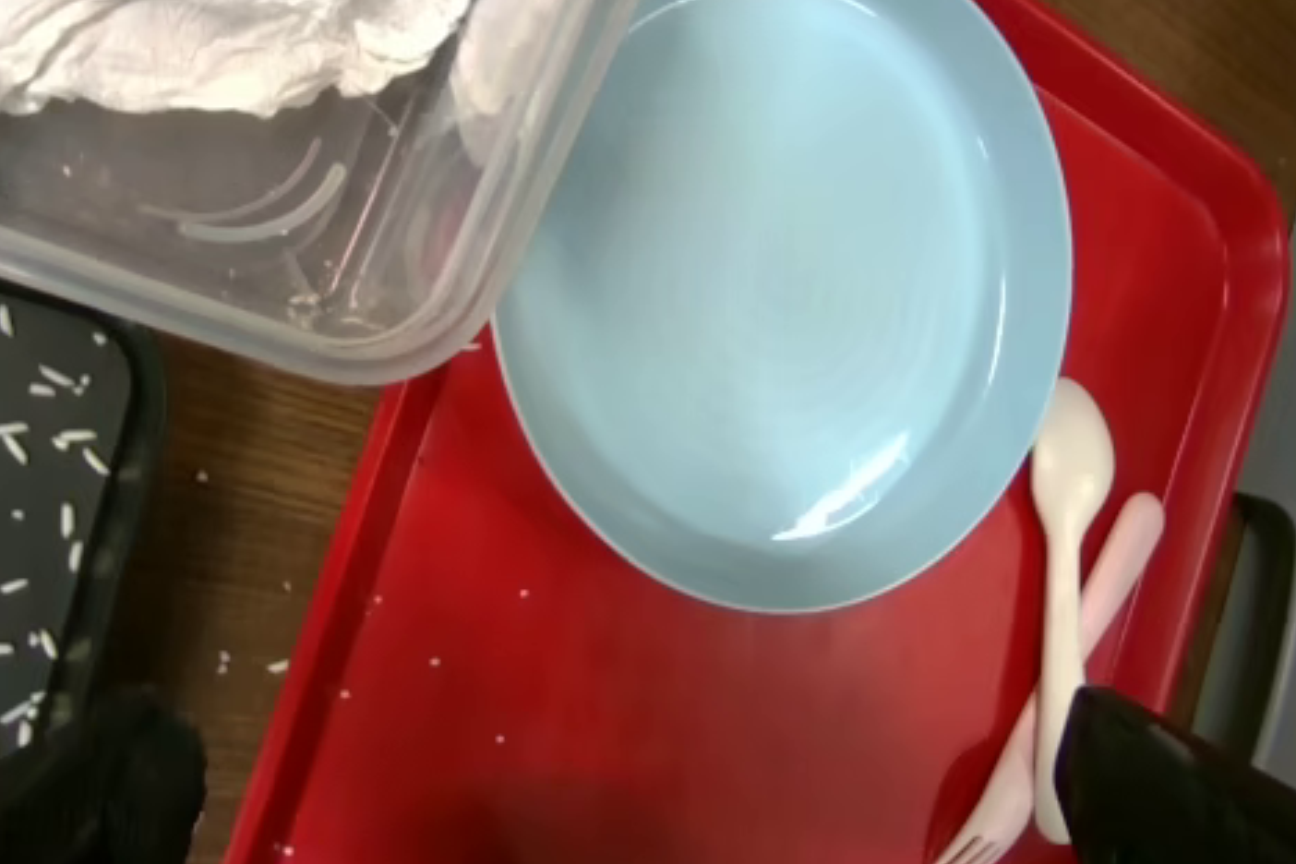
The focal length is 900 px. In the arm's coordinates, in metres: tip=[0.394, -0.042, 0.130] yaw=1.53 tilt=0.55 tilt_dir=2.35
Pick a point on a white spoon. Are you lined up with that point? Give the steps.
White spoon: at (1073, 513)
Spot straight below the gripper: (407, 517)
Offset right in the image ≈ 0.220 m
Offset up in the image ≈ -0.011 m
Image right, in the arm's axes = (cos(yaw), sin(yaw)) = (cos(1.53), sin(1.53)) = (0.041, 0.999)
Image up, in the arm's axes = (-sin(yaw), cos(yaw)) = (-0.999, 0.041)
Move = offset right × image right + offset up × image up = 0.220 × (0.041, 0.999) + (-0.011) × (-0.999, 0.041) = (0.020, 0.219) m
Goal = tip + move = (0.394, -0.042) + (0.020, 0.219) = (0.414, 0.177) m
Distance to move = √(0.020² + 0.219²) = 0.220 m
Lined up (within 0.02 m)? 0.220 ≥ 0.02, so no
